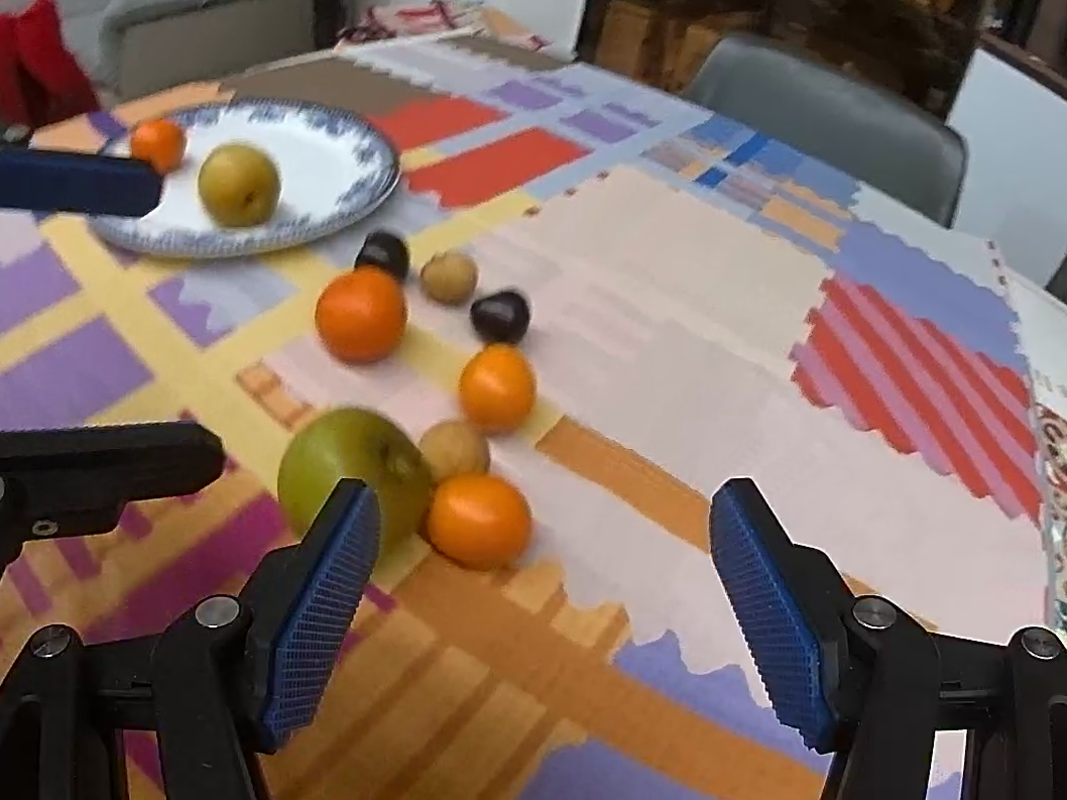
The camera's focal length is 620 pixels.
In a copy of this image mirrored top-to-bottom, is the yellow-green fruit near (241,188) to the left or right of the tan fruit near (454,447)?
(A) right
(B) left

(B) left

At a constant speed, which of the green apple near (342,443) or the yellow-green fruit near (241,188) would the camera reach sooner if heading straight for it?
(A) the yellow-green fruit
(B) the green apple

(B) the green apple

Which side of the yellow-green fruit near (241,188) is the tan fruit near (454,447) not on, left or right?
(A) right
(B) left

(B) left

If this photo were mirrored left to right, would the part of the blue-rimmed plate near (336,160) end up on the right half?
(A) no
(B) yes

(B) yes

